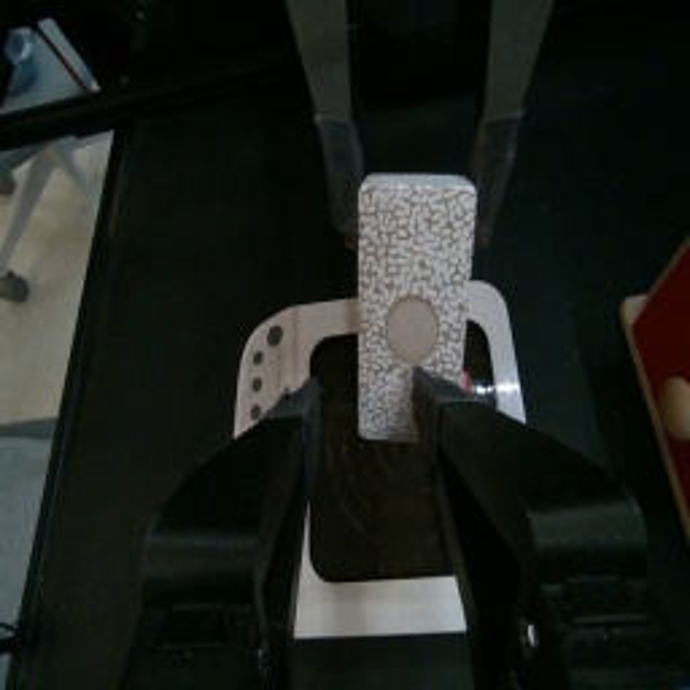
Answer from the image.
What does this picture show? A speckled box is held up between two gripper fingers above a black and white panel on a dark surface, with the camera's own black gripper in the foreground.
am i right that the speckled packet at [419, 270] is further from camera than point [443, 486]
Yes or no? yes
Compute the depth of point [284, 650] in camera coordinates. 0.100 m
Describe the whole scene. The black jaws of a gripper reach in from the bottom over a dark work surface, where a white-bordered panel with a black middle lies. Another pair of gripper fingers comes down from the top, on either side of a pale box with a speckled pattern and a round spot. Part of a red object with a wooden edge shows at the right, and a pale floor with furniture legs and a caster is visible at the left.
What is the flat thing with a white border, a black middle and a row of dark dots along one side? A panel that looks like a toy stovetop
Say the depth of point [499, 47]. 0.131 m
